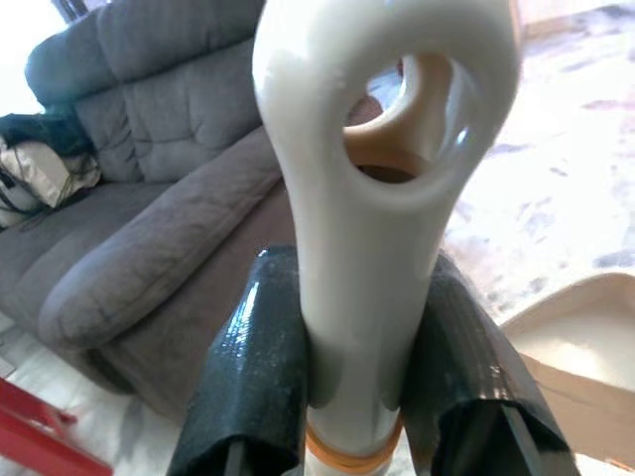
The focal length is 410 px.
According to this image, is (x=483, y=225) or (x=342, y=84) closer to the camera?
(x=342, y=84)

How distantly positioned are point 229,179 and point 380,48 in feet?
2.631

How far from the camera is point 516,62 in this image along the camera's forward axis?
0.072 metres

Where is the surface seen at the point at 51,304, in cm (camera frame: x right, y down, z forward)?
(-44.7, 11.4, 66.5)

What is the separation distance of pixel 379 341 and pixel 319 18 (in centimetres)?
5.1

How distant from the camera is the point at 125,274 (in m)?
0.640

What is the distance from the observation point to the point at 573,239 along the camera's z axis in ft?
3.536

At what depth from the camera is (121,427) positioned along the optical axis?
1.116 metres

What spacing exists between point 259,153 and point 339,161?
83.4 cm

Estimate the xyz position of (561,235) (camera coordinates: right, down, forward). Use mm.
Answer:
(654, -2, 1104)

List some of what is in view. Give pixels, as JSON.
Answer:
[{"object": "dustpan handle", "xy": [383, 178]}]

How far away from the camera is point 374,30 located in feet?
0.199

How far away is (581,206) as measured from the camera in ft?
3.822

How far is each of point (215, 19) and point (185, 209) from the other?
45.3 cm

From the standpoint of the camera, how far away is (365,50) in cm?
6.3

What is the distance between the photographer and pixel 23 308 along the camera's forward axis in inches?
40.44

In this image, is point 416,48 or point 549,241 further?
point 549,241
